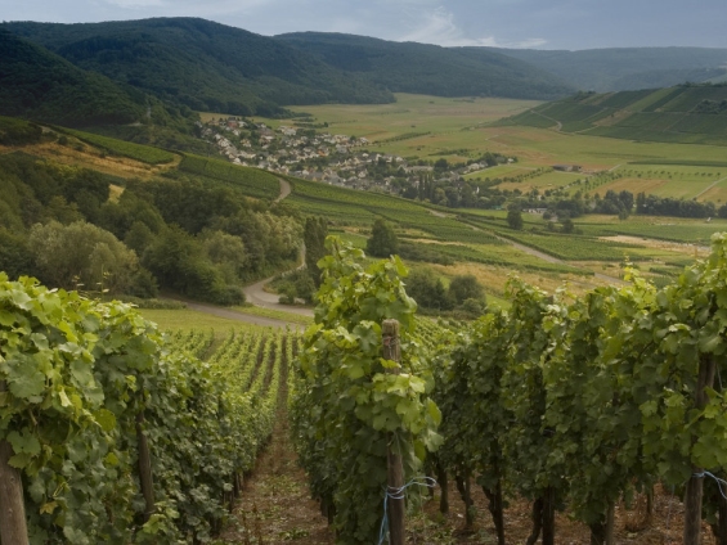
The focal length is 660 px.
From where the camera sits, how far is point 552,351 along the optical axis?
836cm

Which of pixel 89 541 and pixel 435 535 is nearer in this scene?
pixel 89 541

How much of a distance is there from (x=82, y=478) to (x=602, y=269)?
71.2 meters

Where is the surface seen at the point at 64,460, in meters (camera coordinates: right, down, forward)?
(-2.17, 1.37, 4.79)

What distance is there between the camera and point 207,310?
194 ft

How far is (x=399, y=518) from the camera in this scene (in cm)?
530

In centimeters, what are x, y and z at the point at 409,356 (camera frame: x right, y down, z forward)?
(47, 85, 659)

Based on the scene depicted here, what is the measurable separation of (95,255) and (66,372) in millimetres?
53078

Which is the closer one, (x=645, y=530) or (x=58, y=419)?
(x=58, y=419)

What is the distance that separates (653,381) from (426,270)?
187 ft

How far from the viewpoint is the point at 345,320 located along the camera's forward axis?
6319mm

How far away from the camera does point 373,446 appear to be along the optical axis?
5.38 metres

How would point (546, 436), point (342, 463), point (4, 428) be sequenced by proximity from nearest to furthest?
point (4, 428) → point (342, 463) → point (546, 436)

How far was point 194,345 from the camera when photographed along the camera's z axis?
39.1 m

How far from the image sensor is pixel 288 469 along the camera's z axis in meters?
22.8

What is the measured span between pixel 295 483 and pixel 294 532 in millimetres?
6938

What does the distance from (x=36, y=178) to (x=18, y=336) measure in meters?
84.2

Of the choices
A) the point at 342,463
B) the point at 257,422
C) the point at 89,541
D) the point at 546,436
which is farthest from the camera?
the point at 257,422

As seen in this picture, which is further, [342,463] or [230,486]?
[230,486]

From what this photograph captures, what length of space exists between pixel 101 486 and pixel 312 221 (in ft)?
192

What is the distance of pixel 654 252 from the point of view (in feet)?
240

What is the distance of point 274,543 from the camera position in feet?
39.5

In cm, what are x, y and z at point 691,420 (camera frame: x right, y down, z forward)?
(273, 124, 542)
